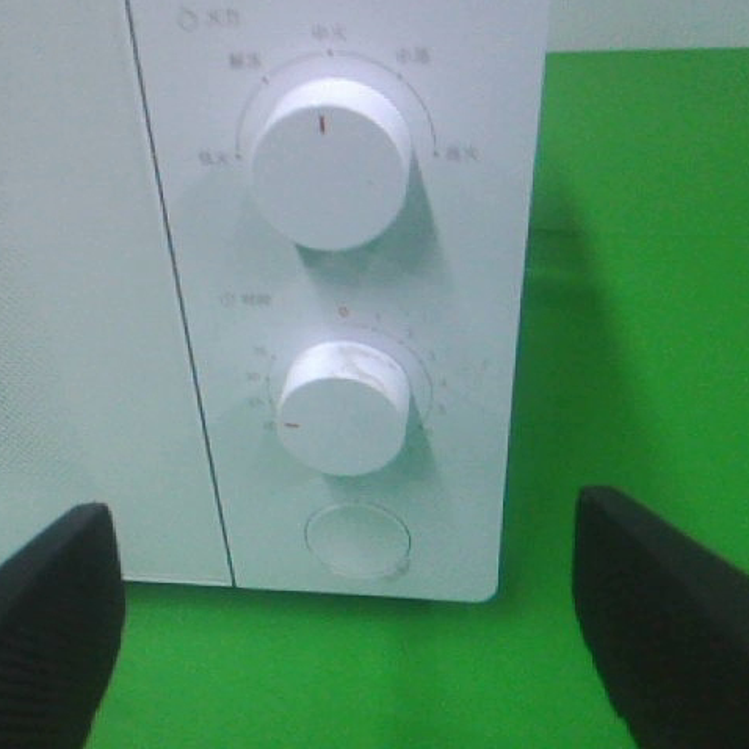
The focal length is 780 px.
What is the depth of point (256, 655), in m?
0.275
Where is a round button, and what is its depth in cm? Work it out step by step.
Position in the image: (358, 539)
Edge pixels: (306, 541), (409, 541)
Apparent size = 409 - 306 = 103 px
True size ≈ 3.5 cm
Depth = focal length · true size / apparent size = 780 · 3.5 / 103 = 26.5 cm
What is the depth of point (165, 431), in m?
0.247
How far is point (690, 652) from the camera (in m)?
0.089
